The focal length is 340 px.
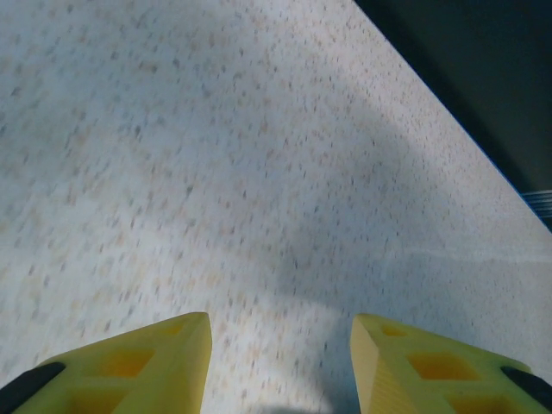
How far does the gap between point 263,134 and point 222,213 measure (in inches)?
2.22

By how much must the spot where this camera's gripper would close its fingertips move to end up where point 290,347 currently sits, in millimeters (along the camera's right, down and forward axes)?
(7, 52, 112)

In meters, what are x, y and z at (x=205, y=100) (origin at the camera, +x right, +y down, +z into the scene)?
(-0.038, -0.057, 0.181)

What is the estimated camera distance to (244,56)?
19.9 cm

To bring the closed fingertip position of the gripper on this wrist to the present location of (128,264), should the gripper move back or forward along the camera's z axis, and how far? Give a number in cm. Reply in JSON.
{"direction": "forward", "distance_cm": 5.6}

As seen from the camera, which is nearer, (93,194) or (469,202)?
(93,194)

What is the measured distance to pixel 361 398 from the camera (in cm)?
8.4

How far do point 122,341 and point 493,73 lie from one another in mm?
408

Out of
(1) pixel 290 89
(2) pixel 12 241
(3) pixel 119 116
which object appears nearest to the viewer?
(2) pixel 12 241

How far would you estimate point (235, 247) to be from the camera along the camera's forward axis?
185 mm

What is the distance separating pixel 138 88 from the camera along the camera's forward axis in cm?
15.8

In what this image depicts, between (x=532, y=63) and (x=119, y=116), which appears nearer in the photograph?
(x=119, y=116)

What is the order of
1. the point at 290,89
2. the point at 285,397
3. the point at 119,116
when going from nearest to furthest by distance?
1. the point at 119,116
2. the point at 285,397
3. the point at 290,89

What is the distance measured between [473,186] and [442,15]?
0.206 meters

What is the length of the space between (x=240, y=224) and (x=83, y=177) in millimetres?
81

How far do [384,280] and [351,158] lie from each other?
10.3 centimetres

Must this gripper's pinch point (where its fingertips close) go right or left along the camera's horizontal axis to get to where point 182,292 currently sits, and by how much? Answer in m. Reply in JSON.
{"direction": "left", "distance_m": 0.047}

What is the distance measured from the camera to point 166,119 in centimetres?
16.6

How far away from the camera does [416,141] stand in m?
0.324

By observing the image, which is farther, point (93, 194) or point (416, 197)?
point (416, 197)

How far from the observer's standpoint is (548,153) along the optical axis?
44.5cm

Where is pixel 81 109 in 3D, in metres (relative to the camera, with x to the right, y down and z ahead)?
(-0.083, -0.041, 0.142)

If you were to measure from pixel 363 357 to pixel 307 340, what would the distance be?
142 millimetres

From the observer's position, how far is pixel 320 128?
0.237 metres

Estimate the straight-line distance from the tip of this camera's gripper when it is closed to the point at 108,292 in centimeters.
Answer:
8.9

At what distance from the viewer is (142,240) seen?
15.4 centimetres

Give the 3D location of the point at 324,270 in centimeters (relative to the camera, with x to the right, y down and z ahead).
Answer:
(3.3, 4.3, 22.9)
